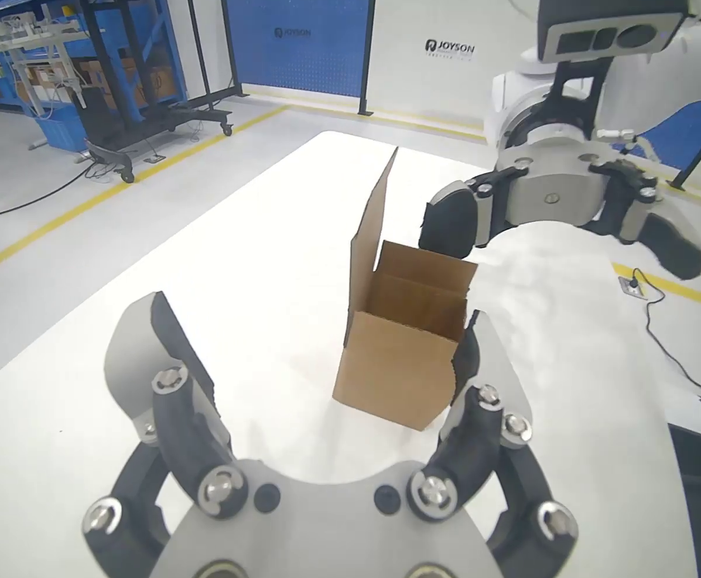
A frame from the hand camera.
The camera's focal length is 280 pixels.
[INFO] the surface at [151, 115] z distance from camera (cm): 204.7
[INFO] camera-to-surface at [304, 390] distance (cm): 23.7
[INFO] the surface at [60, 258] to the surface at [251, 264] depth separation (cm): 80.9
[INFO] range to the surface at [420, 132] (cm): 276.3
[INFO] range to the surface at [187, 271] (cm): 31.8
